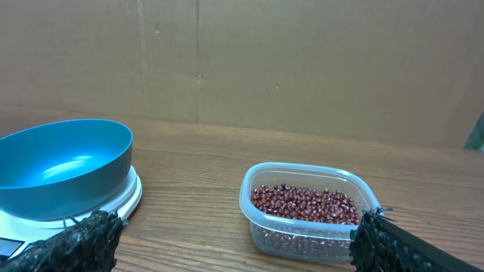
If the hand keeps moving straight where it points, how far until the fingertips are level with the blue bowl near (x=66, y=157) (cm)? 24.9cm.
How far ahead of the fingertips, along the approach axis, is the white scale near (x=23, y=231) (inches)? 5.3in.
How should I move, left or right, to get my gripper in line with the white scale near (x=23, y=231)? Left.
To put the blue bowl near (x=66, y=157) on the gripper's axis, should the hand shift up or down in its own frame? Down.
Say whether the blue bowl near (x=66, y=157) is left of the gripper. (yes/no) Yes.
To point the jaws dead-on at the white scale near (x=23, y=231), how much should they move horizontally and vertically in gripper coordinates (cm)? Left 25.1cm, down 14.7cm.
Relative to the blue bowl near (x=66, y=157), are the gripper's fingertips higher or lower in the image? Lower.
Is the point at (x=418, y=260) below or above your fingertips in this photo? Below.
